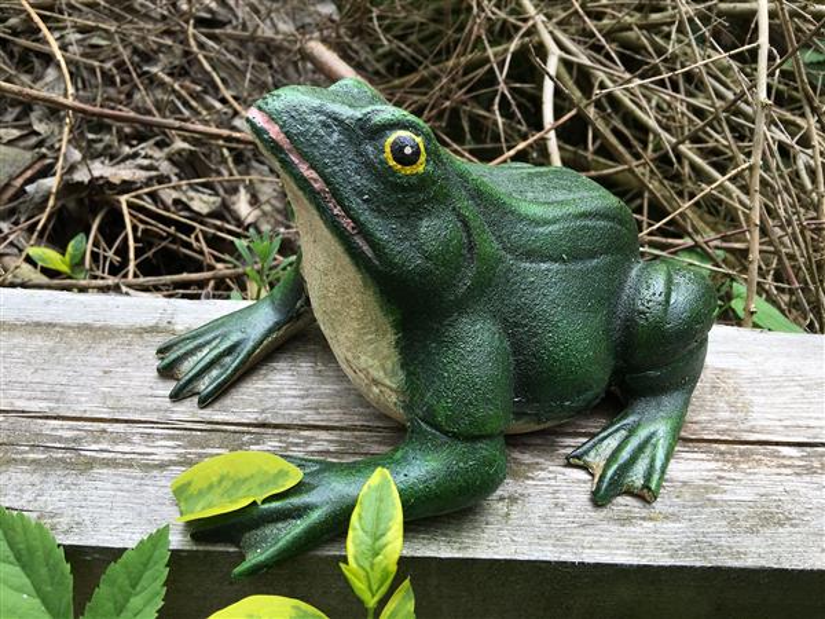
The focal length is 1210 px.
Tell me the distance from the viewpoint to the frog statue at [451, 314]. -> 46cm
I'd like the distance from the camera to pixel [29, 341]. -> 55cm
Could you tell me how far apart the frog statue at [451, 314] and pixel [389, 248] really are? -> 4cm
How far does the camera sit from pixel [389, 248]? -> 44cm
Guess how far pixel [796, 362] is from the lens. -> 58cm
